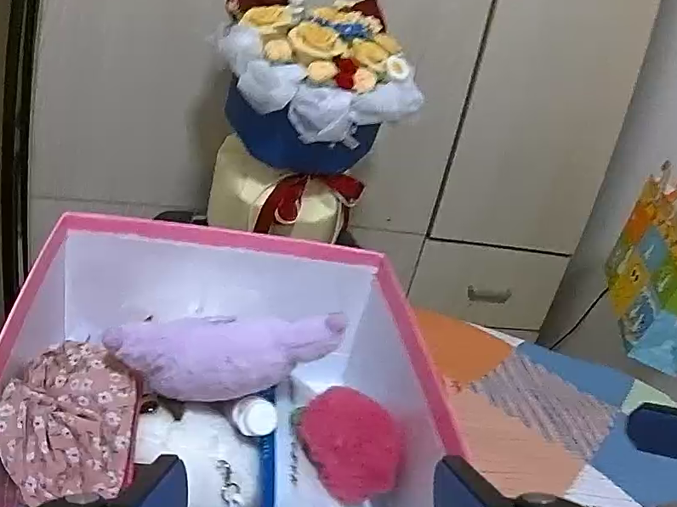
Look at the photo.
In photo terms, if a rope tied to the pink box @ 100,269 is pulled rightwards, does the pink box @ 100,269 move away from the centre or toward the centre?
Toward the centre
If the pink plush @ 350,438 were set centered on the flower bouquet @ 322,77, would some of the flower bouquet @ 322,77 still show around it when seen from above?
Yes
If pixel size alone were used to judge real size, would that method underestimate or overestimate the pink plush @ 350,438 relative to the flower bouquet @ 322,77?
Overestimate
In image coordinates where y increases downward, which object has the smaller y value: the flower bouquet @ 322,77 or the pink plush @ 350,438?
The flower bouquet
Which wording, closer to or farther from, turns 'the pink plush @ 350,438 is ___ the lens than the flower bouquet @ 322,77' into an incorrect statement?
Farther from
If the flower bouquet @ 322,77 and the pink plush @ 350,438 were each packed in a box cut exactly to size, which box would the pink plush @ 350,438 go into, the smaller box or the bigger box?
The smaller box
